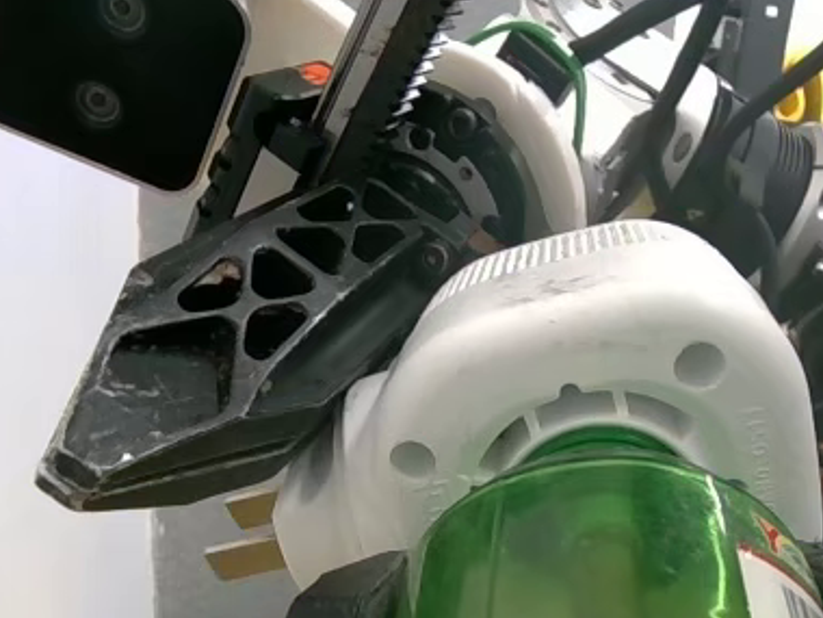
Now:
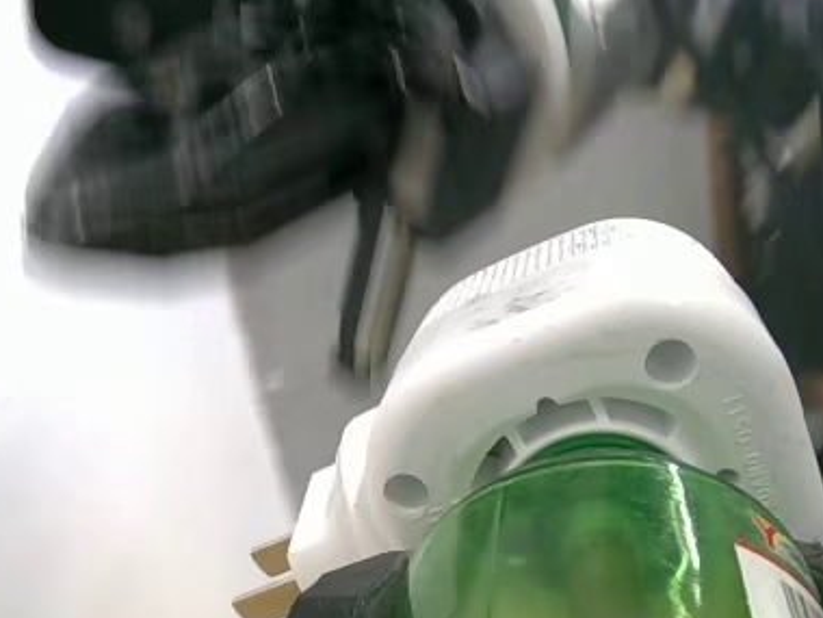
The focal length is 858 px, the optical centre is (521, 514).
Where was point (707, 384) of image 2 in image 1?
moved
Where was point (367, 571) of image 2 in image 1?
on the gripper
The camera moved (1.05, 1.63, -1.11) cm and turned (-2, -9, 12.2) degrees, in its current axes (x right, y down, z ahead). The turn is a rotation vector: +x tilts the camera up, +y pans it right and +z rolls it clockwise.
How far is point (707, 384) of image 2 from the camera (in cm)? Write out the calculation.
In image 1: it moved, so can't triangulate
Depth by eye ≈ 10.0 cm
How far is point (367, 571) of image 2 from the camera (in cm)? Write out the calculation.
In image 1: it moves with the camera, so can't triangulate
Depth by eye ≈ 8.7 cm
